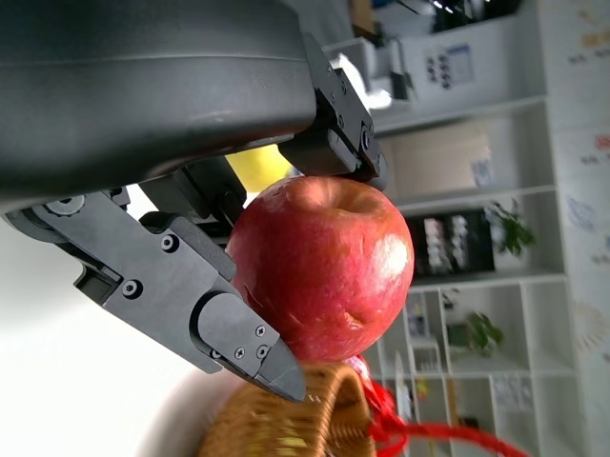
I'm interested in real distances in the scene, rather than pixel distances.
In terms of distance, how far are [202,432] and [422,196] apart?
332.0 centimetres

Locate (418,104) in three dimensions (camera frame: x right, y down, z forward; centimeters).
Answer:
(95.2, -109.5, 330.6)

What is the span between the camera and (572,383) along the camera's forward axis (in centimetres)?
296.9

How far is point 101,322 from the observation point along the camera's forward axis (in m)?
0.18

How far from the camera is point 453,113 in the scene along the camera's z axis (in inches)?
127.05

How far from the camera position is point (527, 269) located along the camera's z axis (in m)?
3.16

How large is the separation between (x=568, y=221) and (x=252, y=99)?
3.39 metres

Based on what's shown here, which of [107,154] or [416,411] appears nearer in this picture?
[107,154]

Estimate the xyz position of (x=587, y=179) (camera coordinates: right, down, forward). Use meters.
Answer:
(2.064, -0.368, 2.786)

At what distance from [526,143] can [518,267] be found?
1041 millimetres

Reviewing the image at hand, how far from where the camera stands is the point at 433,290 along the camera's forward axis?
3.33m

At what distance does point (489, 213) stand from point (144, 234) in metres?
3.51

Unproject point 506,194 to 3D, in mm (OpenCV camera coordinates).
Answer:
(1658, -289, 3176)

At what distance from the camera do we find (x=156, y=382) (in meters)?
0.21

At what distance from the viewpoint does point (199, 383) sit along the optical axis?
0.25 m

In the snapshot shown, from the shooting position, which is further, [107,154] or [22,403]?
[22,403]

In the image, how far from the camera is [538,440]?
310.8 cm

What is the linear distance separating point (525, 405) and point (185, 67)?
12.710 ft

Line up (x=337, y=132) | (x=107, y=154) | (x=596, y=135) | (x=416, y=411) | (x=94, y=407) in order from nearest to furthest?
(x=107, y=154) < (x=337, y=132) < (x=94, y=407) < (x=596, y=135) < (x=416, y=411)

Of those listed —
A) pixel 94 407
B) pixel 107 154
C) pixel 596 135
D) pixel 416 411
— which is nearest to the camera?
pixel 107 154

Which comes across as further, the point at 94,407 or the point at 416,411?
the point at 416,411

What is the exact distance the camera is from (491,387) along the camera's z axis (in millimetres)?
3168
